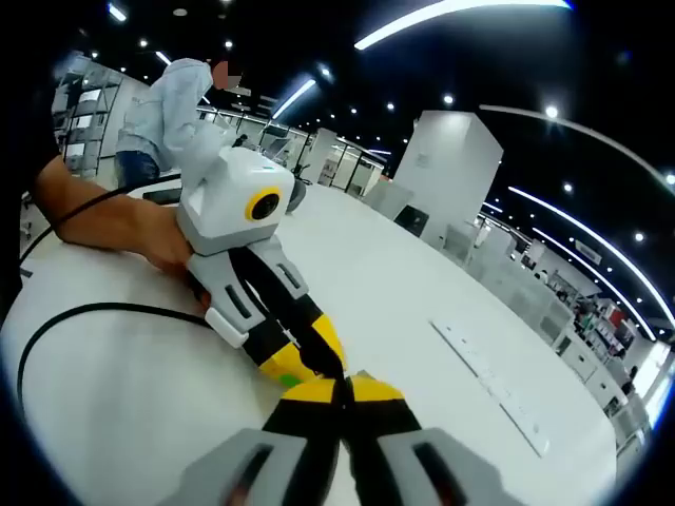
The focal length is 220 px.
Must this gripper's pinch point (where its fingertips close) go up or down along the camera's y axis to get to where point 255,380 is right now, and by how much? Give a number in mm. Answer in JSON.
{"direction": "down", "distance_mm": 30}

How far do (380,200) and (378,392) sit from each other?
5.507 ft

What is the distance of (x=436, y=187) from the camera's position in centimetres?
261.3

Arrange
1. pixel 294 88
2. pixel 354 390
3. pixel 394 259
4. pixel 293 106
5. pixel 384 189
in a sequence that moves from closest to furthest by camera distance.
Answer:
pixel 354 390
pixel 394 259
pixel 384 189
pixel 294 88
pixel 293 106

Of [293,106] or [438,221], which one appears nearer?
[438,221]

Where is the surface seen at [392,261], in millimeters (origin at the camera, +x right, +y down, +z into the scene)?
(140, -20, 573)

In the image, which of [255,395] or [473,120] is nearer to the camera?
[255,395]

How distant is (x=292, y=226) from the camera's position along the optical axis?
51.1 cm

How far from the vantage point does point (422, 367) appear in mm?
234

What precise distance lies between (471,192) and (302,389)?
3.51 meters

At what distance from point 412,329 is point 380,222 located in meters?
0.87

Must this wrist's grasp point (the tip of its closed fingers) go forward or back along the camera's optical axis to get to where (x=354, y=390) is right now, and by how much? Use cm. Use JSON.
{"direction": "back", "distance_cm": 4.1}

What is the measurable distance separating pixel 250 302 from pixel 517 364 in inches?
19.50

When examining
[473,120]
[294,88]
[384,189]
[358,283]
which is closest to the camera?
[358,283]

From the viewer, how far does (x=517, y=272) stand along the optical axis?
76.6 centimetres

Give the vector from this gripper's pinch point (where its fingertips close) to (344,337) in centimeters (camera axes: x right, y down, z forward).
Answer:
(-0.6, 2.0, 10.9)

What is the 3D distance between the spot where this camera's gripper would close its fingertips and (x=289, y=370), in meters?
0.05

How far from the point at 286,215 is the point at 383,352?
45.2 centimetres

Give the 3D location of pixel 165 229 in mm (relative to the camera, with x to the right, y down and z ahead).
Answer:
(-147, -34, 143)

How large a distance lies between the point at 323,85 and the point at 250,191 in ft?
16.49

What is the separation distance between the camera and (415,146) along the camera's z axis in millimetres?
2936

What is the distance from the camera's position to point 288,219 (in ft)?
1.78

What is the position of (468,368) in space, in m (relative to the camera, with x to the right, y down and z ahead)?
(0.189, 0.145, 0.262)

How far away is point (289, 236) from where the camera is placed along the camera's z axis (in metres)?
0.44

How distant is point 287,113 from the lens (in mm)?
5394

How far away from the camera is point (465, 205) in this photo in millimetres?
2813

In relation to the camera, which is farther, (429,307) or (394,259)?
(394,259)
